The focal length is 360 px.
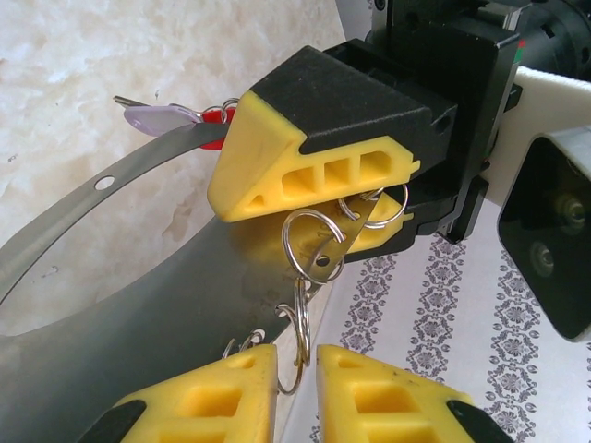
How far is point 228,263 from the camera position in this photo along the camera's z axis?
11.2cm

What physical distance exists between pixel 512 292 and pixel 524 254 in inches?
26.34

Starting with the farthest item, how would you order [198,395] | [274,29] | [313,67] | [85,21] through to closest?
[274,29], [85,21], [313,67], [198,395]

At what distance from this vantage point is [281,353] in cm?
59.8

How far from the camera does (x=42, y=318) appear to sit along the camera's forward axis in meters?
0.27

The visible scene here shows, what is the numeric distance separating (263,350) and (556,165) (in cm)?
8.4

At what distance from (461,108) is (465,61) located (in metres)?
0.01

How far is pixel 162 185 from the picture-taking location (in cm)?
35.6

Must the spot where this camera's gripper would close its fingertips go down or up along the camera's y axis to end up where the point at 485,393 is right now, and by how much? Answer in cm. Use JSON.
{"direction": "down", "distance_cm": 24.5}

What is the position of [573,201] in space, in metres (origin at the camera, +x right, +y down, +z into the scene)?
(0.066, -0.006, 0.085)

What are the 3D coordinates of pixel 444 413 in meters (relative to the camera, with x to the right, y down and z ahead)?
(0.025, 0.031, 0.060)

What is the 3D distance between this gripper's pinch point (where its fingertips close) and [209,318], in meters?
0.03

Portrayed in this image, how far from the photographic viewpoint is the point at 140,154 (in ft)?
0.50

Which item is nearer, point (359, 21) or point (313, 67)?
point (313, 67)

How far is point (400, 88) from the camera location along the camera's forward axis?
0.11 m

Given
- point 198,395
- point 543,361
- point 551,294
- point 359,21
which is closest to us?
point 198,395

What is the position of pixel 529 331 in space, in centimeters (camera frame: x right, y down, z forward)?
(40.7, 18.5, 62.6)

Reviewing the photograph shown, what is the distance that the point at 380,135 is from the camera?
0.10m

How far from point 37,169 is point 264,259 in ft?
0.77

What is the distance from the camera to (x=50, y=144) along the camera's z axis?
263 mm

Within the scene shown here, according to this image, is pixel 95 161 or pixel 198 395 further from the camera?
pixel 95 161

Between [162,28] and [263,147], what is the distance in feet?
1.00

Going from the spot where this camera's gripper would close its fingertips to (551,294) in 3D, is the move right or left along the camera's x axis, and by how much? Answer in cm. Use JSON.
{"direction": "right", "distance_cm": 6.9}

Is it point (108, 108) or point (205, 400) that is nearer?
point (205, 400)

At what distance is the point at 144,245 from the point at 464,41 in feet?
1.04

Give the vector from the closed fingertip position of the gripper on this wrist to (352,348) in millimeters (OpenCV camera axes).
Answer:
(111, 207, 622)

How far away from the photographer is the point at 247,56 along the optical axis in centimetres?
44.7
